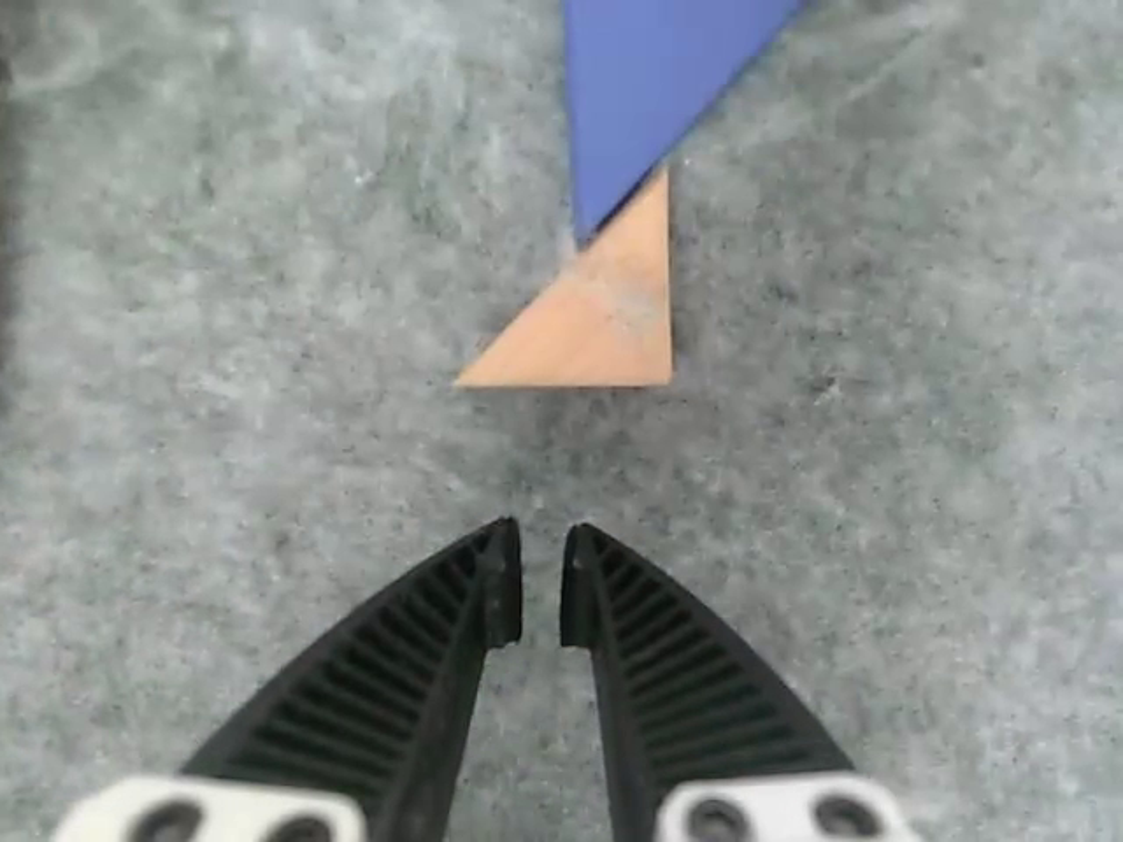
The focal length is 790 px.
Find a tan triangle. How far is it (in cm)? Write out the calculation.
Location: (597, 323)
Endpoints: (558, 274), (669, 381)
Span in the image = √((669 - 558)² + (381 - 274)²) = 154 px
Physical span ≈ 2.5 cm
Distance = focal length × physical span / span in the image = 790 × 2.5 / 154 = 12.8 cm
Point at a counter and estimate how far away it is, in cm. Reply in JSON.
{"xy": [213, 264], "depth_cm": 12.7}
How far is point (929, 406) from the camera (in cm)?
14.3
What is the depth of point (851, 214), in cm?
13.9
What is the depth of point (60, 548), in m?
0.128
